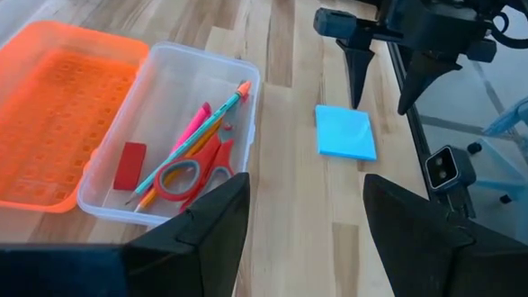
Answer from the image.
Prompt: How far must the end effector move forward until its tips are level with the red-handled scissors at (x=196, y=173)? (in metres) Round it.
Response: That'd be 0.16 metres.

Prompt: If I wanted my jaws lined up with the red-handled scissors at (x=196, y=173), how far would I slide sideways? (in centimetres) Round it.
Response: 10 centimetres left to line up with the red-handled scissors at (x=196, y=173).

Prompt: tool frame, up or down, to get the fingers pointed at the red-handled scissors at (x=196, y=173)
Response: In the end effector's frame, pointing straight at the red-handled scissors at (x=196, y=173) requires the gripper to move down.

